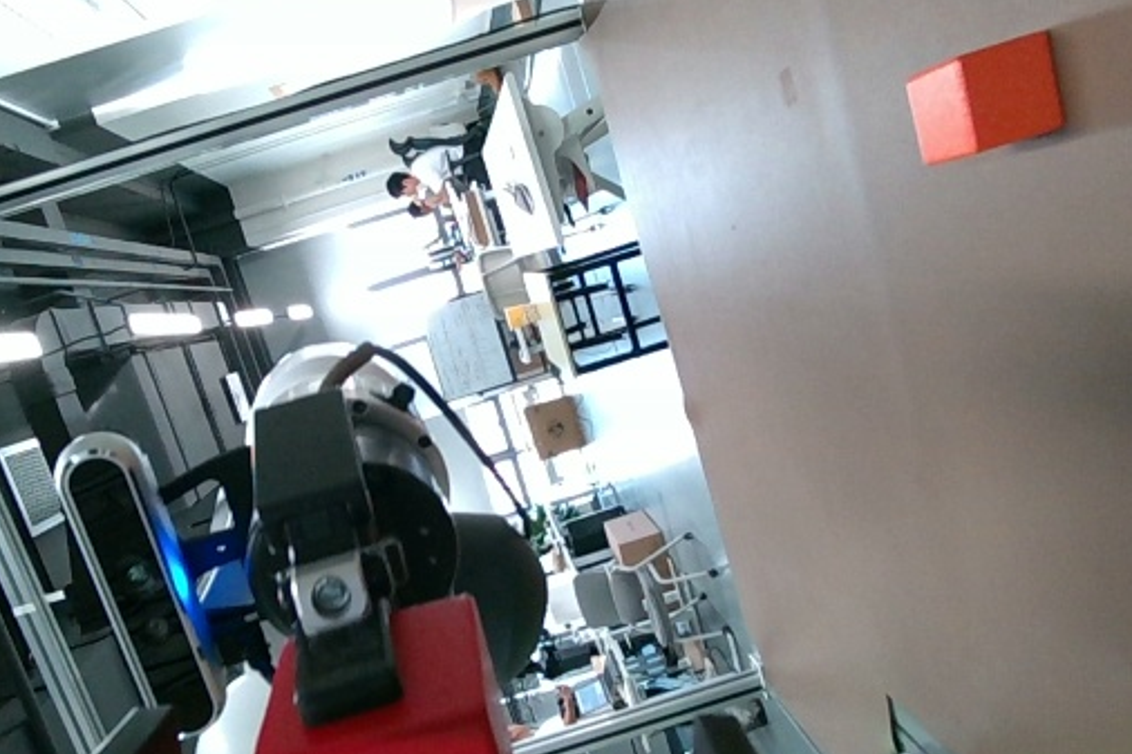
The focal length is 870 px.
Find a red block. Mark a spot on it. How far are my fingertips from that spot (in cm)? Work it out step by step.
Where the fingertips would meet: pixel (445, 730), depth ~ 16.4 cm
Red block: pixel (985, 99), depth ~ 43.2 cm
Ahead = object depth - fingertip depth = 43.2 - 16.4 = 26.8 cm
Right of the fingertips ~ 25.4 cm
Down from the fingertips ~ -21.9 cm
Total distance = sqrt(ahead**2 + right**2 + down**2) = sqrt(26.8**2 + 25.4**2 + (-21.9)**2) = 42.9 cm
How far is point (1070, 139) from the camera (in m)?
0.436
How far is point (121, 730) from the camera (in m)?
0.135
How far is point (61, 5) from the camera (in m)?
2.847
